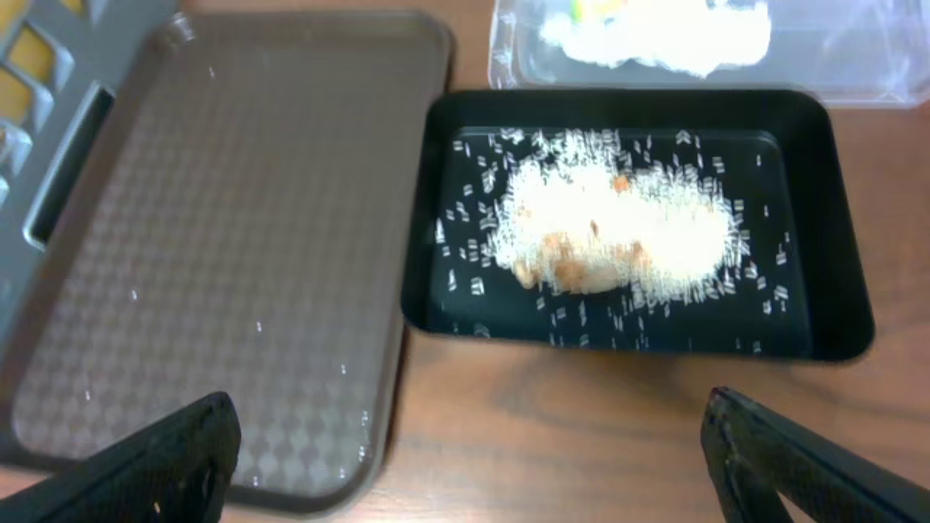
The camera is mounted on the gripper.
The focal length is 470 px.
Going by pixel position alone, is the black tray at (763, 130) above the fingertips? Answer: Yes.
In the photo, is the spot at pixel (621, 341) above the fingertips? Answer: Yes.
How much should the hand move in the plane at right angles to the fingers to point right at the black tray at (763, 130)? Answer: 22.1 centimetres right; 1.5 centimetres up.
